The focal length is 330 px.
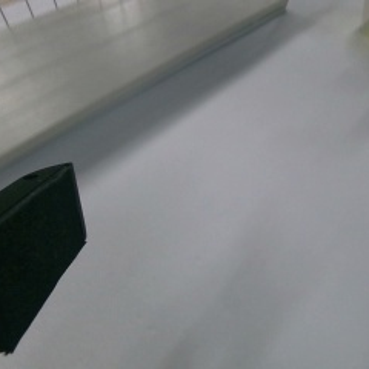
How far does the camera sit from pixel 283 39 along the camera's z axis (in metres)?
0.326

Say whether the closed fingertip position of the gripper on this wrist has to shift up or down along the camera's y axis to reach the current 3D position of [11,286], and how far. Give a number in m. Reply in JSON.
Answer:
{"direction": "down", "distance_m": 0.018}

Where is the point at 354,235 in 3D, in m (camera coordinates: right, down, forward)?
(0.102, 0.031, 0.189)

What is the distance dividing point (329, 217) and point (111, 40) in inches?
9.47

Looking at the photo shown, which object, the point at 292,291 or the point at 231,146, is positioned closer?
the point at 292,291

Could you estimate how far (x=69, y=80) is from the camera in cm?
27.2

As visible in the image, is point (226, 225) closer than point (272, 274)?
No

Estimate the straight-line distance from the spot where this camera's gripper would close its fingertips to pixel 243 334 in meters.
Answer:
0.088

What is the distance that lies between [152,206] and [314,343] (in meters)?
0.118

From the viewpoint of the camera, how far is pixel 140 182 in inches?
8.80

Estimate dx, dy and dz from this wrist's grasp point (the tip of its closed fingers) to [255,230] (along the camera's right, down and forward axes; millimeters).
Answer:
(20, 25, 86)

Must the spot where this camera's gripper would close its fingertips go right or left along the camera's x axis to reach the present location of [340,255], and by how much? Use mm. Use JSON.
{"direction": "right", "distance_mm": 66}

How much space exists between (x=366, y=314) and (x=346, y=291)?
1.4cm

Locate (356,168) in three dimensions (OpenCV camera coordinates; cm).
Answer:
(12.0, -1.1, 22.1)

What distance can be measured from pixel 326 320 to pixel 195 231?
0.085m

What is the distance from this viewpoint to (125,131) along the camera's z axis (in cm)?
25.4

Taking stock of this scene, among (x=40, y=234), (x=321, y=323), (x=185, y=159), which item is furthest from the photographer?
(x=185, y=159)

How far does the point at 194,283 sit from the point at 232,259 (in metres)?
0.025

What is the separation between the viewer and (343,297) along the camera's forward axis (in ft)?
0.549

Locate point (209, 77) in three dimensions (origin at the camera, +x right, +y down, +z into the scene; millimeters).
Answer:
(23, -93, 291)

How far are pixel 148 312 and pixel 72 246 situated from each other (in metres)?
0.096

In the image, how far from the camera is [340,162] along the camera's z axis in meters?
0.225

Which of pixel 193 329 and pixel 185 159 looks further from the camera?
pixel 185 159

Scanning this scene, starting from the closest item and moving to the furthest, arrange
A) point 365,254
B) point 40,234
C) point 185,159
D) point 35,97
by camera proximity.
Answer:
point 40,234 → point 365,254 → point 185,159 → point 35,97

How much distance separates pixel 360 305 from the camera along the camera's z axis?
0.164 m

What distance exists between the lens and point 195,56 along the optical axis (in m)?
0.300

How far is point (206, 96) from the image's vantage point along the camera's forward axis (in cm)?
27.6
